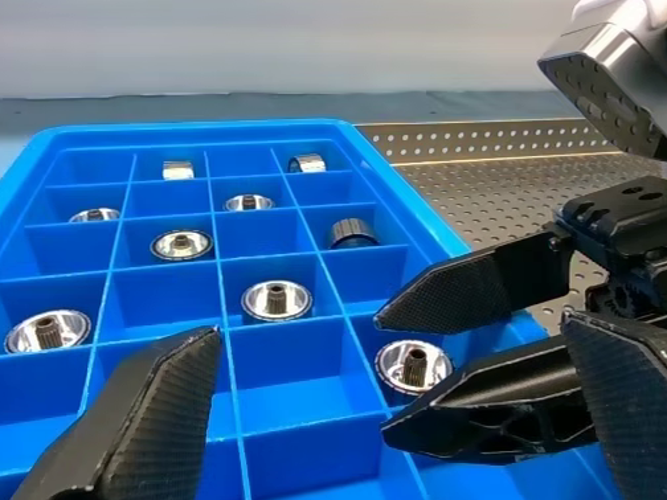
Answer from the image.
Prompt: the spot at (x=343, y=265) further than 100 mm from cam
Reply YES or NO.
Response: YES.

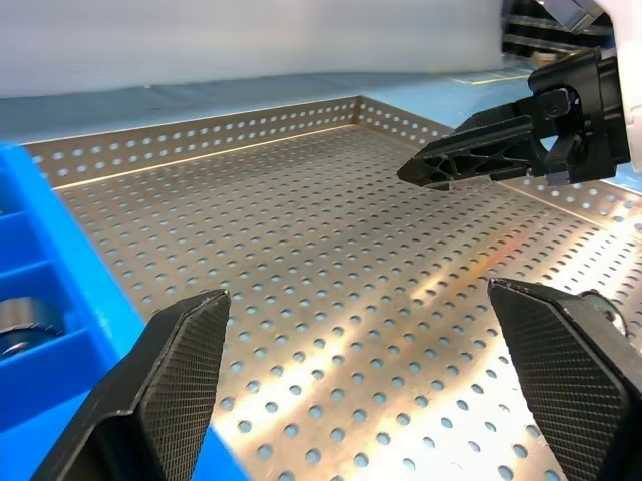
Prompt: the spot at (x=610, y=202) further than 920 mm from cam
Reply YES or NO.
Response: NO.

